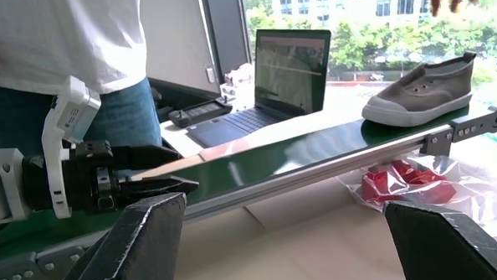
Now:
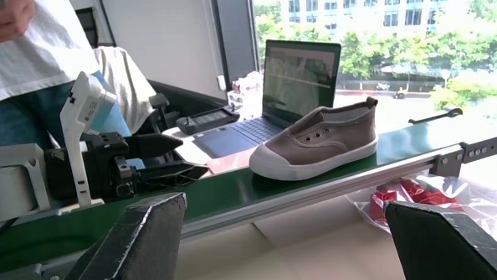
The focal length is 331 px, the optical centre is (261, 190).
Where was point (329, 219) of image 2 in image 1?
[321, 202]
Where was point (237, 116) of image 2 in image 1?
[229, 107]
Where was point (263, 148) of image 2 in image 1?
moved
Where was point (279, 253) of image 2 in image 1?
[273, 236]
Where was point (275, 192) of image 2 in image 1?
[266, 175]
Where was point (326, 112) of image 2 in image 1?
moved
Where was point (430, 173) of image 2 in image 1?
[420, 153]
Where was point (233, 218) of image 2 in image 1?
[225, 201]
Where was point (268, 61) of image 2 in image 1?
[259, 51]
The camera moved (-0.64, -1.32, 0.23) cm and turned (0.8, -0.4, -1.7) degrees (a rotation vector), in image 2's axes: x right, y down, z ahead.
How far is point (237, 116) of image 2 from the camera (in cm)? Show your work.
Same point in image 1: (229, 107)
Lens distortion: small
Corrected for the turn = (229, 107) rotated by (-0.8, 0.4, 1.7) degrees = (234, 111)
Parallax in y = 111 - 116 = -5 px, too small to triangulate
Depth by eye ~ 94.6 cm
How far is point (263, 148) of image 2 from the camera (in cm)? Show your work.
Same point in image 1: it moved, so can't triangulate
Depth by eye ~ 38.1 cm
